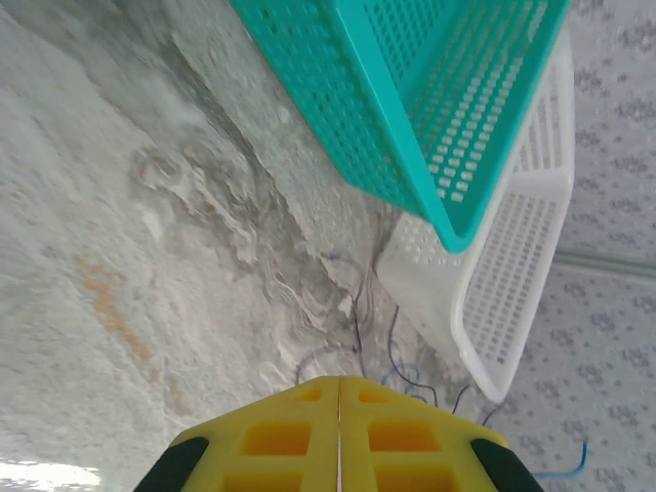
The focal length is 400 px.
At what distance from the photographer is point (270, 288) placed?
0.290m

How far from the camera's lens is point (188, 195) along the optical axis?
22.7 centimetres

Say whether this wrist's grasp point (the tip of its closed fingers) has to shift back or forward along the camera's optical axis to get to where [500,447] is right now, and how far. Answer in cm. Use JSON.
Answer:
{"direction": "back", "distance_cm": 3.2}

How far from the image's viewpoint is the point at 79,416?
201mm

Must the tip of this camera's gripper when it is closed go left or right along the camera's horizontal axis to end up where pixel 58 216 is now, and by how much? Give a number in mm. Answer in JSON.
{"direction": "left", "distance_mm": 125}

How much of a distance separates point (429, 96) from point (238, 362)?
0.282 meters

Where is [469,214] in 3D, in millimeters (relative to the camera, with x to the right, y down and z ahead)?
(100, -23, 292)

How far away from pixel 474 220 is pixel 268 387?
19.8 cm

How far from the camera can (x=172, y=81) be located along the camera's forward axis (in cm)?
20.9

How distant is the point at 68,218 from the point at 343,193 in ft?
0.674

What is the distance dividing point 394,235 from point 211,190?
0.205 metres

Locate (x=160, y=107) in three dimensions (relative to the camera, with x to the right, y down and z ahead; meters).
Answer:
(-0.089, -0.072, 0.206)

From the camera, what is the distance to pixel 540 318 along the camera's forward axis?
0.897m

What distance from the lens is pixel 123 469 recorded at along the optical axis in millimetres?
225

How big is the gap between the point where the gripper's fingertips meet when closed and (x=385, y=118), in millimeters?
131

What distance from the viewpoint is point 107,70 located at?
184mm

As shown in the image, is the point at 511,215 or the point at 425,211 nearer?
the point at 425,211

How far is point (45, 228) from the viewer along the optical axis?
176mm

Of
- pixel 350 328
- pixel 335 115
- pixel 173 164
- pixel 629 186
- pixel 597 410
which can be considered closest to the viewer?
pixel 173 164

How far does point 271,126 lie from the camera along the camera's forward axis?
0.265 meters

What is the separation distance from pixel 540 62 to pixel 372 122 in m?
0.232

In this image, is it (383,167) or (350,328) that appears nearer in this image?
(383,167)

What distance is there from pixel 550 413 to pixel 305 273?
0.731m

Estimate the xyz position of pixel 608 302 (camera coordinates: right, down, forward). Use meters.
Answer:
(0.585, 0.120, 0.846)

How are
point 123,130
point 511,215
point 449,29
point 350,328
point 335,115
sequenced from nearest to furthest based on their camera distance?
point 123,130
point 335,115
point 350,328
point 449,29
point 511,215

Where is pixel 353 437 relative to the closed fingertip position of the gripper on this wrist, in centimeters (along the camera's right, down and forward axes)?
(0.2, -0.4, -2.9)

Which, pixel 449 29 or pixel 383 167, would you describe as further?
pixel 449 29
